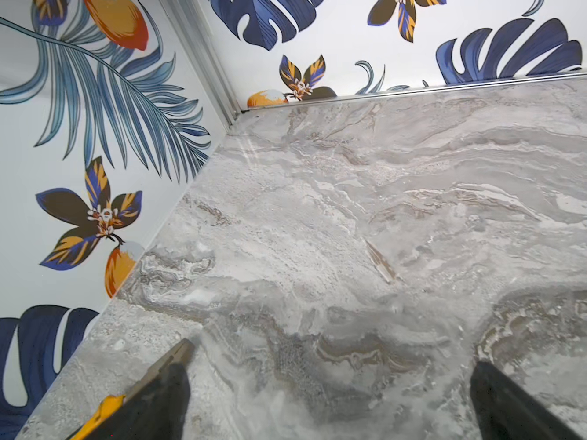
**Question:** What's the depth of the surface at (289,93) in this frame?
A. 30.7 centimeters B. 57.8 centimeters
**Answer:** B

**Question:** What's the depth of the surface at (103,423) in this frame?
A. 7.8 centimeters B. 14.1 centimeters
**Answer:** A

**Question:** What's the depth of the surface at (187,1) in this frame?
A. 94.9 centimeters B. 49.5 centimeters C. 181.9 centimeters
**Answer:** B

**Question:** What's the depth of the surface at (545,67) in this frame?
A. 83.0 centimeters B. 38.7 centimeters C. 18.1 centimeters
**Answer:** B

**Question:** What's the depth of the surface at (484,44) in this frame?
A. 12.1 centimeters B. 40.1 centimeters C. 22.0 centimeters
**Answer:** B

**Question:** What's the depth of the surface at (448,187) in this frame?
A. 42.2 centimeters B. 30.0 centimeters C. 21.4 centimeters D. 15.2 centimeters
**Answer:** B

